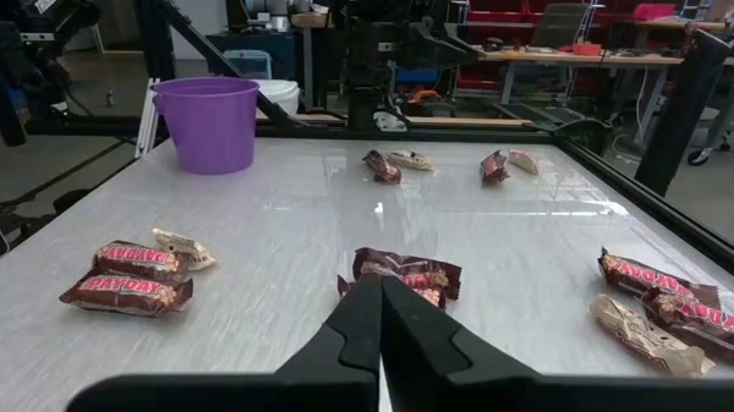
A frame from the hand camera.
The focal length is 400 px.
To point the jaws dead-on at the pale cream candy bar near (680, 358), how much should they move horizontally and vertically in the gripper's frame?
Right 22 cm / down 13 cm.
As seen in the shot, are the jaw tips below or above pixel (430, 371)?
Above.
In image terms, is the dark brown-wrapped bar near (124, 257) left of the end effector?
Yes.
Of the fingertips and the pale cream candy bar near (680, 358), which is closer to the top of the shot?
The fingertips.
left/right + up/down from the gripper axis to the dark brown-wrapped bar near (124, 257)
Left 20 cm / down 9 cm.
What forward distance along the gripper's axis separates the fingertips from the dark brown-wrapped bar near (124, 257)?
22 cm.
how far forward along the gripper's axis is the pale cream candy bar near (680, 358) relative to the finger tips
13 cm.
